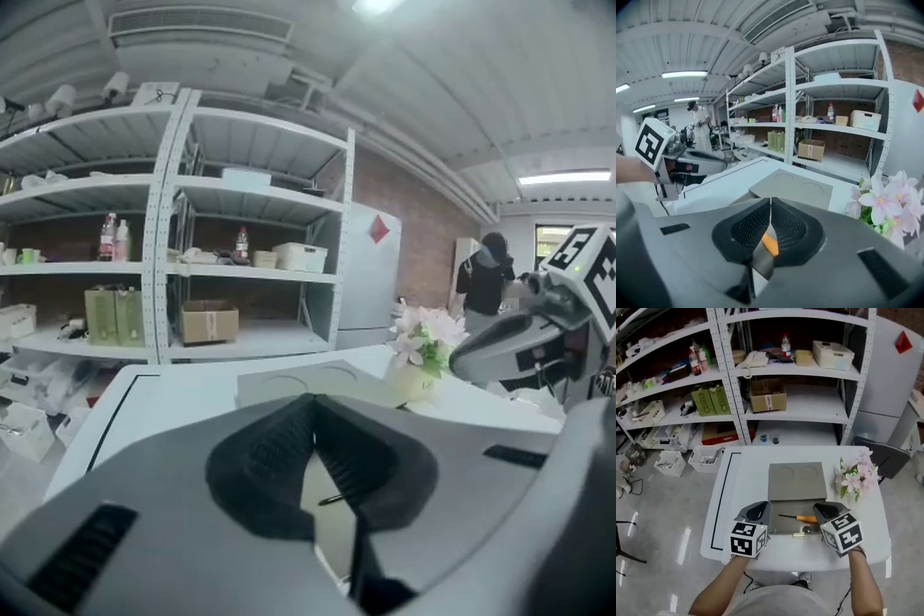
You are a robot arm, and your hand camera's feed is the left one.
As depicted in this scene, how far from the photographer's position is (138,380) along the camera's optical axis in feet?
1.01

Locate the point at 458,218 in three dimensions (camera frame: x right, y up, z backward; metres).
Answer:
(2.606, 1.529, -2.598)

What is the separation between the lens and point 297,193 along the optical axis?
0.90 meters

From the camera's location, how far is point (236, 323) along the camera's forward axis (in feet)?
3.19

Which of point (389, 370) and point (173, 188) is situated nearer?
point (389, 370)

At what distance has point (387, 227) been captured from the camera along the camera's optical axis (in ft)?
4.07

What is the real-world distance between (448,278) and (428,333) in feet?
10.52

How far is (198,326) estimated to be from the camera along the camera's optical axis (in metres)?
0.86

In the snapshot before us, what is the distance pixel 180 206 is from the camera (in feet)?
3.70

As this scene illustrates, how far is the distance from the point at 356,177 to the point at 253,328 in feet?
5.99

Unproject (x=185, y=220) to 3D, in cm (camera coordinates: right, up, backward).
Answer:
(-89.3, 63.5, -116.6)

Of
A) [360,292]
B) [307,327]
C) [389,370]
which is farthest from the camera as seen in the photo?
[307,327]

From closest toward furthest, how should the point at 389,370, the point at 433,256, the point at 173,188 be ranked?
the point at 389,370 < the point at 173,188 < the point at 433,256

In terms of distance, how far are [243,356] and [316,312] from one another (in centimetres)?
64.5

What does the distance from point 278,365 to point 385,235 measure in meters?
1.20

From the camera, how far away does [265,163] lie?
124.2 cm

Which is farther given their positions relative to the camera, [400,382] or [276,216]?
[276,216]

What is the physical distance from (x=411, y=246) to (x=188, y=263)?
2448 millimetres

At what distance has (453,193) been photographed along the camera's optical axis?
7.163ft

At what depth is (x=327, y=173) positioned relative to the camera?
1589mm

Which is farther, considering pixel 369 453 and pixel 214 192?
pixel 214 192

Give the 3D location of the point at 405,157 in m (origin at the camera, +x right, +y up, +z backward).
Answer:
(1.097, 1.686, -1.652)

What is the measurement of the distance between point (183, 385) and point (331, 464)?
370 millimetres
